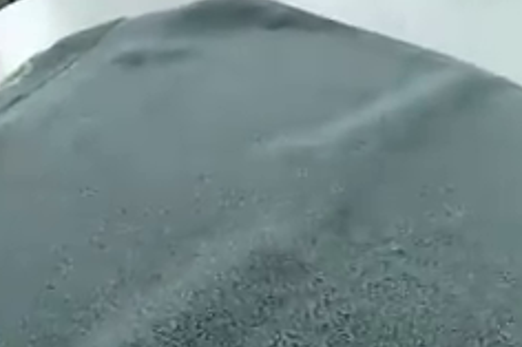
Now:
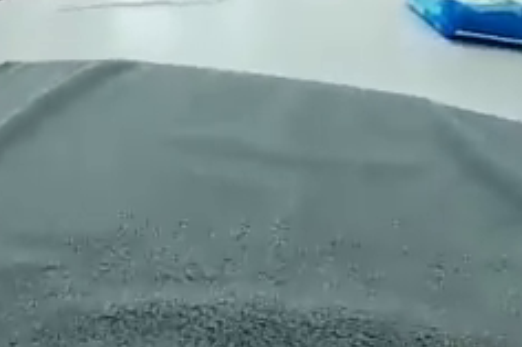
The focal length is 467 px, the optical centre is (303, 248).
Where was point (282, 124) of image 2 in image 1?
out of view
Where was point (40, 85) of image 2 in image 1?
[357, 71]
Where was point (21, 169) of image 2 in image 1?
[416, 236]
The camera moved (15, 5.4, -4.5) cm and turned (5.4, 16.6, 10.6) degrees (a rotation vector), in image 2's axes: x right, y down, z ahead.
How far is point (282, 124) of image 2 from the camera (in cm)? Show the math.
In image 1: out of view, so can't triangulate
Estimated depth ≈ 25.2 cm
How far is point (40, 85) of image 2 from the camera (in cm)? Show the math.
In image 1: (357, 71)
Lens distortion: too large to triangulate
Estimated depth ≈ 32.1 cm
